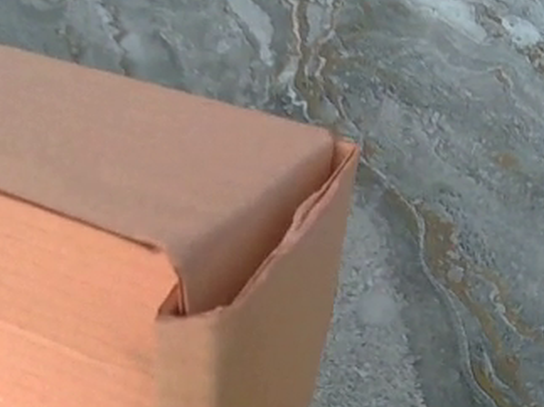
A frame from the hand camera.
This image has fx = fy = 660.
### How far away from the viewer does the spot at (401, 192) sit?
23.0 centimeters

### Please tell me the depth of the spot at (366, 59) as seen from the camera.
26.2 centimeters

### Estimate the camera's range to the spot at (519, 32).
26.7 centimeters

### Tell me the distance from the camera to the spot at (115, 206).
6.9 centimeters

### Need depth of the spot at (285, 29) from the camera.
27.1 centimeters

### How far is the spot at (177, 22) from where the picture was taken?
27.4 centimeters

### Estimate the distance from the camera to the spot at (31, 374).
13.4 centimeters

